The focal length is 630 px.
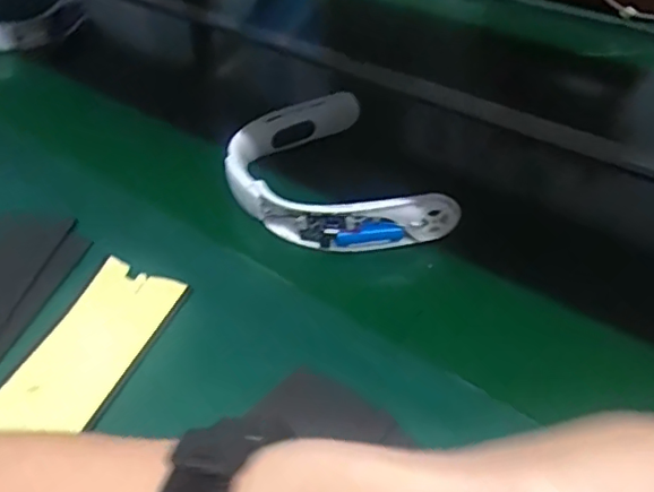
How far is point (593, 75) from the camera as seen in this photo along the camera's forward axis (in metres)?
1.212

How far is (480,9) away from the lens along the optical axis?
1.137 m

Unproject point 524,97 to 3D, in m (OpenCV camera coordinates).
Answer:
(0.396, -0.297, 1.260)

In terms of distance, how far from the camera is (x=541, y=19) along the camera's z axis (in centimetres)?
106.6

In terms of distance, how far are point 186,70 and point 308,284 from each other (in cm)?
138.8

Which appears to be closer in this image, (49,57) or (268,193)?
(268,193)

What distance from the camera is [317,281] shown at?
0.596 m

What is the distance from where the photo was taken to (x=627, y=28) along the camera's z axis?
3.304 ft

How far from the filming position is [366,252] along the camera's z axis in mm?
583

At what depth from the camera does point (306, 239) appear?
0.582 m

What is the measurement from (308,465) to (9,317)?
0.431m

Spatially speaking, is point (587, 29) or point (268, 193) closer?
point (268, 193)

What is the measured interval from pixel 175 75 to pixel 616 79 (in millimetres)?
1171

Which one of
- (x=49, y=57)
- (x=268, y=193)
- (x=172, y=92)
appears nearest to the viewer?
(x=268, y=193)

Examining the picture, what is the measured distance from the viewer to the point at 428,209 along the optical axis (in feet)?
1.855

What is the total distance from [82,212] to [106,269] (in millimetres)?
104

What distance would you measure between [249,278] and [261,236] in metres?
0.086

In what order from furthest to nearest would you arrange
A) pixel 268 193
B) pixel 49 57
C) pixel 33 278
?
1. pixel 49 57
2. pixel 268 193
3. pixel 33 278

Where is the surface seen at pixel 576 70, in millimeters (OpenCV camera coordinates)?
(481, -338, 1212)

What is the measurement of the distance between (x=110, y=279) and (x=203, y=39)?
53.49 inches

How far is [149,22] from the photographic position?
1.611 m

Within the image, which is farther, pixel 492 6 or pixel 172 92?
pixel 172 92

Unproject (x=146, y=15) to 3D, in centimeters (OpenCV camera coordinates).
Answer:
(-45.4, -58.1, 158.0)
